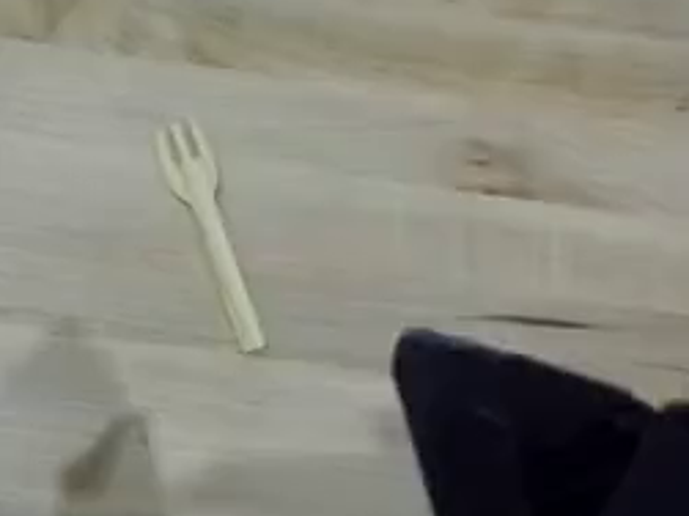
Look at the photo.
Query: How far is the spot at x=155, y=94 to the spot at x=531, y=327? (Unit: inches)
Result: 8.1
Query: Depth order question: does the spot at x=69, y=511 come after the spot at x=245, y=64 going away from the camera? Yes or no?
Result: No
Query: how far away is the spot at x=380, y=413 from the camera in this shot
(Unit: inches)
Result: 18.2
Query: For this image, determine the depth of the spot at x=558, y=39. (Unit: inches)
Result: 20.6
